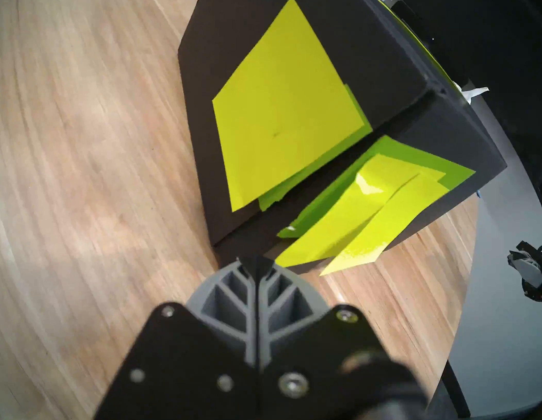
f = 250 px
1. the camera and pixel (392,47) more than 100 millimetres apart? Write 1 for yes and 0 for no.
0
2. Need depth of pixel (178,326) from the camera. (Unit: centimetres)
7.3 centimetres
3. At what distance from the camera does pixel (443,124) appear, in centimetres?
7.8 centimetres
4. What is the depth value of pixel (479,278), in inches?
48.7 inches
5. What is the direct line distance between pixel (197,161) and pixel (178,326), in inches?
5.5 inches
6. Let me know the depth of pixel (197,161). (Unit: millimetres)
190 millimetres
